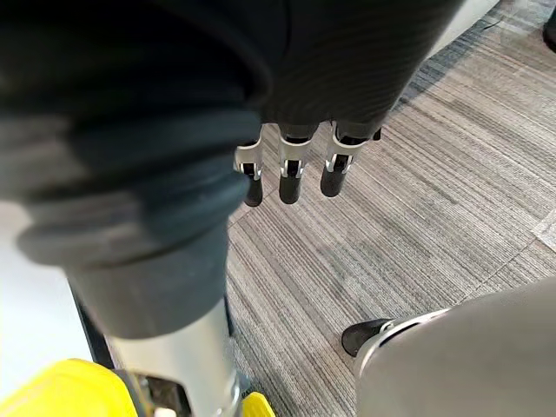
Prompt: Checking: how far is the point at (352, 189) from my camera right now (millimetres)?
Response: approx. 637 mm

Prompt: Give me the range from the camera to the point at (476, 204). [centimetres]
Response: approx. 54.4 cm

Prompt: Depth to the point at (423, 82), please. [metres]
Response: approx. 0.671 m

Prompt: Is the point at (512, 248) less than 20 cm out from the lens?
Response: no

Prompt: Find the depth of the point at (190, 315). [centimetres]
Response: approx. 5.7 cm

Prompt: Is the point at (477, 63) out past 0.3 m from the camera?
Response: yes

